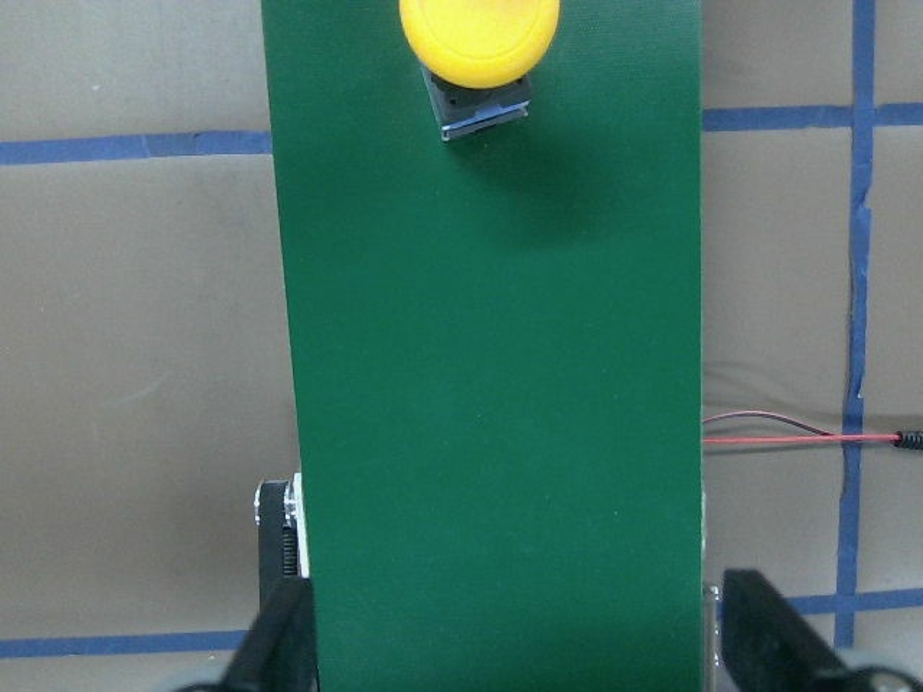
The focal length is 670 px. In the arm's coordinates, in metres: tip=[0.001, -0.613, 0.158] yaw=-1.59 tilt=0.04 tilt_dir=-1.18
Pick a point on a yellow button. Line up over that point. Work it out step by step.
Yellow button: pixel (479, 43)
Where the gripper would land: (488, 479)
Offset right in the picture ≈ -0.005 m
Offset up in the picture ≈ 0.131 m
Picture right, in the arm's axes = (cos(yaw), sin(yaw)) = (cos(-1.59), sin(-1.59)) = (-0.019, -1.000)
Picture up, in the arm's axes = (-sin(yaw), cos(yaw)) = (1.000, -0.019)
Move = offset right × picture right + offset up × picture up = -0.005 × (-0.019, -1.000) + 0.131 × (1.000, -0.019) = (0.131, 0.003) m
Target = tip + move = (0.001, -0.613) + (0.131, 0.003) = (0.132, -0.610) m
Distance to move = √(0.131² + 0.003²) = 0.131 m
Lined up before moving (within 0.02 m)? 0.131 ≥ 0.02, so no
